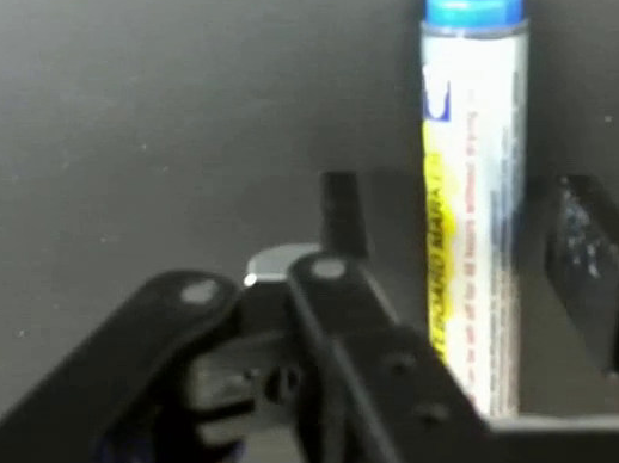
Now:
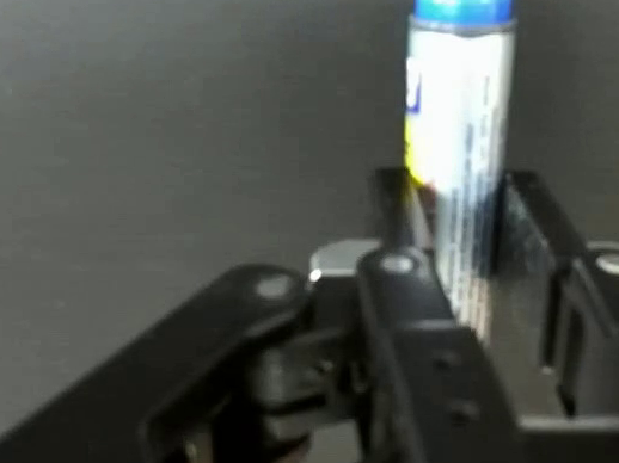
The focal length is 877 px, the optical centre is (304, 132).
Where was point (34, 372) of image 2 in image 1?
out of view
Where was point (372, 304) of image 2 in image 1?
on the gripper
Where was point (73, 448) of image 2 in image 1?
on the gripper
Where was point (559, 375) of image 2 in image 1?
on the gripper
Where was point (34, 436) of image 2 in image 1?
on the gripper
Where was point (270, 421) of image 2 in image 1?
on the gripper
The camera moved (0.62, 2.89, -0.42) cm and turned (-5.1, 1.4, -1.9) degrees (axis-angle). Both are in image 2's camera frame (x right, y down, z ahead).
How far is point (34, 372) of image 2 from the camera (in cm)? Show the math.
In image 1: out of view, so can't triangulate
Estimated depth ≈ 22.8 cm
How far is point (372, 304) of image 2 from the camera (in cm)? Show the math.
In image 1: it moves with the camera, so can't triangulate
Estimated depth ≈ 11.6 cm
